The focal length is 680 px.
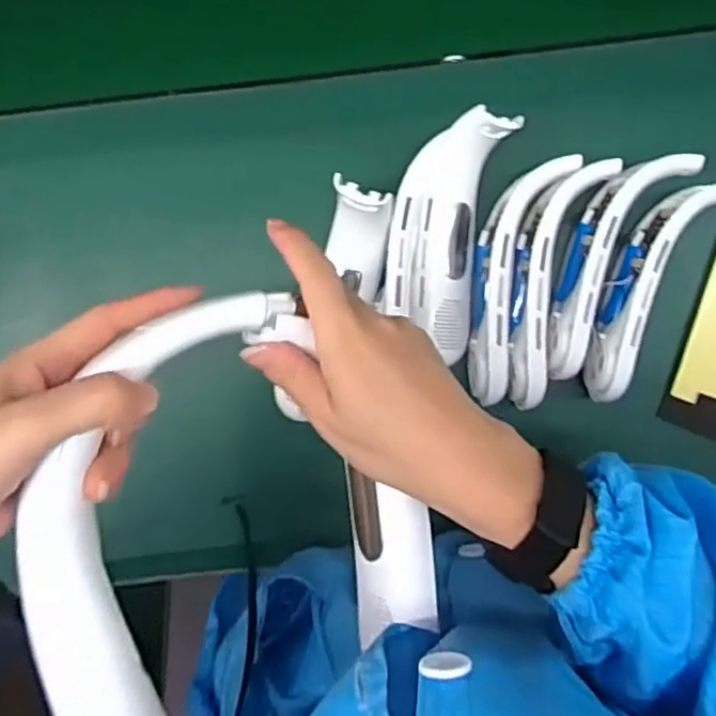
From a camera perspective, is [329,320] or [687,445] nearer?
[329,320]

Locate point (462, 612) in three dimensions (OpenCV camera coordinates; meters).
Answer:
(0.064, 0.138, 0.430)

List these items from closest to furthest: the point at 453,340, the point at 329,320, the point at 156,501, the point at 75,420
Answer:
the point at 75,420 → the point at 329,320 → the point at 453,340 → the point at 156,501

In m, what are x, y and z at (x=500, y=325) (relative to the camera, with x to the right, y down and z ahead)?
(0.109, -0.029, 0.504)

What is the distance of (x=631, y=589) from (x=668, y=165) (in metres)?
0.32

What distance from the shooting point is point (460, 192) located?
20.24 inches

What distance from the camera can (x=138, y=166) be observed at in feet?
1.90

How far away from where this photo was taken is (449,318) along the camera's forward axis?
0.52 meters

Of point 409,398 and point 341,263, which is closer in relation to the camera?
point 409,398

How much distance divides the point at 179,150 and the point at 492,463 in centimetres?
40.3

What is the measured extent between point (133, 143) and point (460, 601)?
432mm

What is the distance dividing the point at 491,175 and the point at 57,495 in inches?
16.72

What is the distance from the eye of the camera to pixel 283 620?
0.53 metres

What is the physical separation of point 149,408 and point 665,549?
0.23 m

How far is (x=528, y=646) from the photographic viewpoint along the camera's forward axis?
33.1cm

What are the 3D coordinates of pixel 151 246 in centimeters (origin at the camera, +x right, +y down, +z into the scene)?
(-17.7, -10.4, 60.3)

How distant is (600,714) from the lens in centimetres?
27.8

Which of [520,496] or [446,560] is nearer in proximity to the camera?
[520,496]

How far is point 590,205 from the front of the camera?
20.01 inches

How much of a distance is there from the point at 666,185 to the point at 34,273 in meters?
0.54

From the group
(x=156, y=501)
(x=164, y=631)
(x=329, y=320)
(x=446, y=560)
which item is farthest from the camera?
(x=164, y=631)

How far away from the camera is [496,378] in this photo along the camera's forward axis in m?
0.51

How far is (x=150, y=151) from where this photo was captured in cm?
57.6
